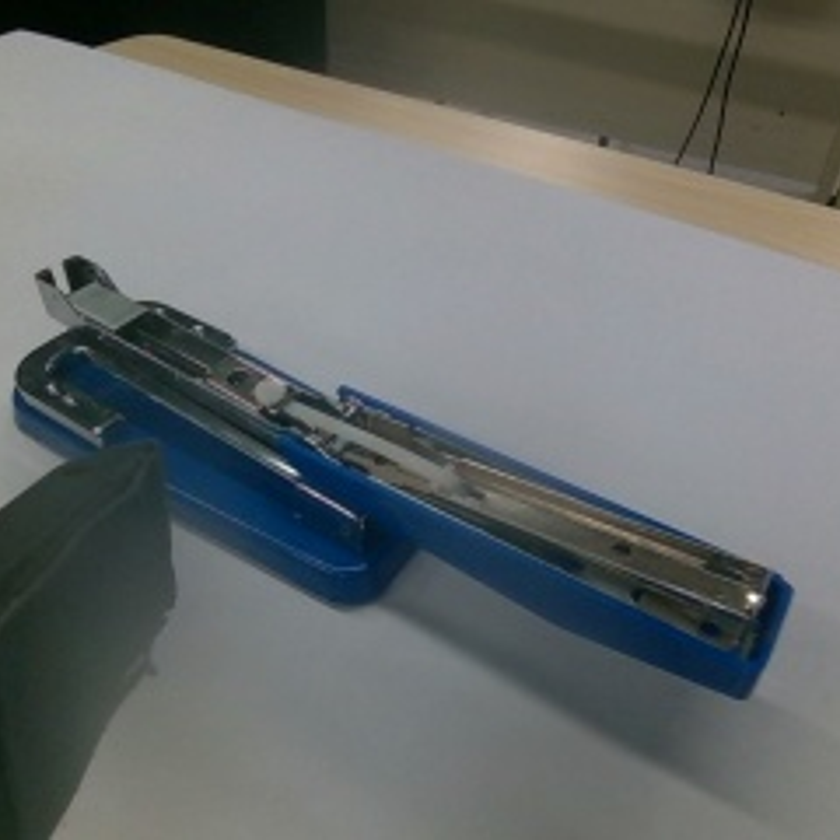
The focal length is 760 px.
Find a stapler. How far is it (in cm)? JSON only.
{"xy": [390, 488], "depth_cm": 16.8}
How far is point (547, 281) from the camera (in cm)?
29.0
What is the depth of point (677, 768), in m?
0.155
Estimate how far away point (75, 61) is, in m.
0.464
